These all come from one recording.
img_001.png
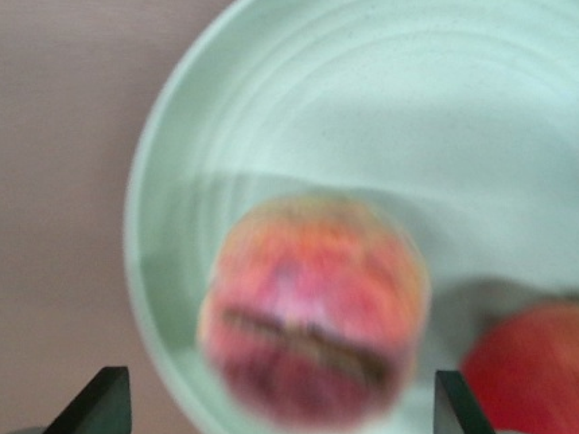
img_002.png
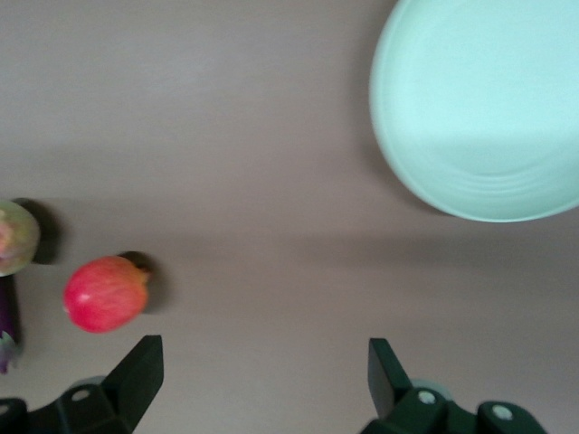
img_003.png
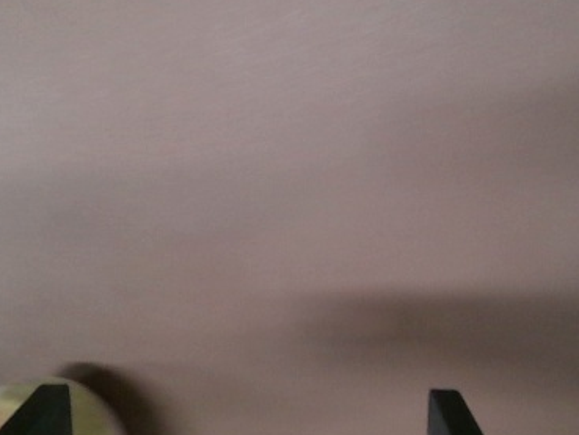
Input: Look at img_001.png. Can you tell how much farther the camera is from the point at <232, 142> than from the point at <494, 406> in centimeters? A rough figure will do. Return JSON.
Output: {"value_cm": 3}
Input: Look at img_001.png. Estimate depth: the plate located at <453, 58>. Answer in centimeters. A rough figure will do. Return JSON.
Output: {"value_cm": 19}
